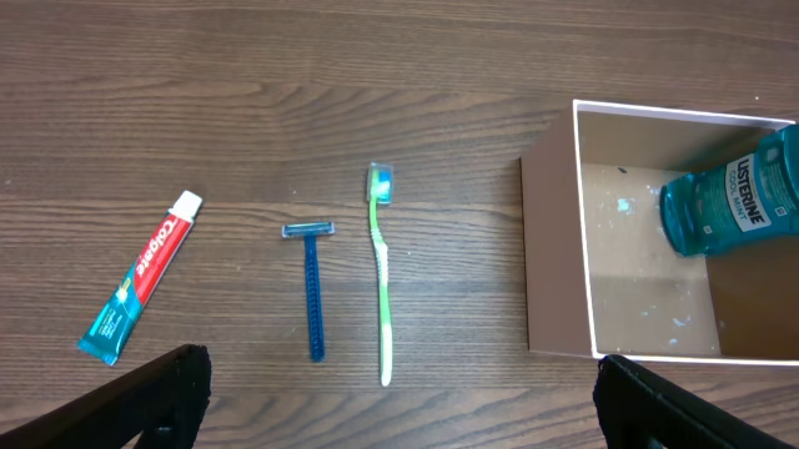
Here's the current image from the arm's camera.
### If I put my fingers on the right side of the green toothbrush near 381,172, from the camera's view, are they between the green toothbrush near 381,172 and the blue mouthwash bottle near 728,205?
yes

### Which way should the gripper drift, right or left, to steer clear of the blue mouthwash bottle near 728,205?
left

